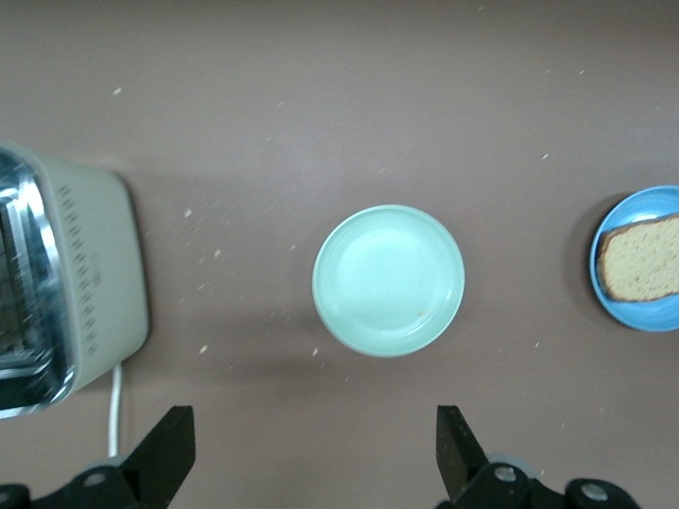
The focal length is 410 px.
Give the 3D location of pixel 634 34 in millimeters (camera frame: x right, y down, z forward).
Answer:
(389, -300, 545)

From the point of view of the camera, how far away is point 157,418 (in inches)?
22.01

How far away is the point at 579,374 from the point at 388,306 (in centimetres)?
29.5

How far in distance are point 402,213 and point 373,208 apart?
0.130ft

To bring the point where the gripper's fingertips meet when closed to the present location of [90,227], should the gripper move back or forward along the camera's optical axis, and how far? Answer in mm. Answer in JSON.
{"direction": "forward", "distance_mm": 258}

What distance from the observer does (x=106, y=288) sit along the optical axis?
1.433ft

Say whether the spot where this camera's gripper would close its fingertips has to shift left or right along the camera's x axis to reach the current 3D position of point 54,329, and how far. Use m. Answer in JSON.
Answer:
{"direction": "left", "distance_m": 0.250}

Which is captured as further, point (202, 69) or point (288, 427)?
point (288, 427)

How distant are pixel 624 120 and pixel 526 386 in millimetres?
390

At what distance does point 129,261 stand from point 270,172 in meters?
0.20

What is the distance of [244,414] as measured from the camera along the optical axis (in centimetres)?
56.3

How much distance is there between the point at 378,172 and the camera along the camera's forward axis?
0.55 metres

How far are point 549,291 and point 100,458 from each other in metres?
0.66

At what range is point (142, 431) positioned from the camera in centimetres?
55.9

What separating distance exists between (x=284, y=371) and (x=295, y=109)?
350mm

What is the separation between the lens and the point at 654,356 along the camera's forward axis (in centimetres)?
58.4

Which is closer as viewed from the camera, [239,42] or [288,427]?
[239,42]

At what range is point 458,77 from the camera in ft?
1.77

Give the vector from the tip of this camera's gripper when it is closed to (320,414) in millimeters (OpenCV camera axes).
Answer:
(-20, 152, 404)

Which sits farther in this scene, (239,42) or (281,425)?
(281,425)

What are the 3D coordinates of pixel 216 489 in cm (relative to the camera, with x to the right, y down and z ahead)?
(-17.6, 32.2, 57.1)

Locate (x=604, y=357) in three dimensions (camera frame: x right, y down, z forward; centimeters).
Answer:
(37.2, 14.1, 58.1)

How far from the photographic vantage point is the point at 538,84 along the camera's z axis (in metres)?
0.55

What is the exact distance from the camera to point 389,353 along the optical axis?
1.807 ft

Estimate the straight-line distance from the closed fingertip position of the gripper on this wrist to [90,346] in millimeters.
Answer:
336
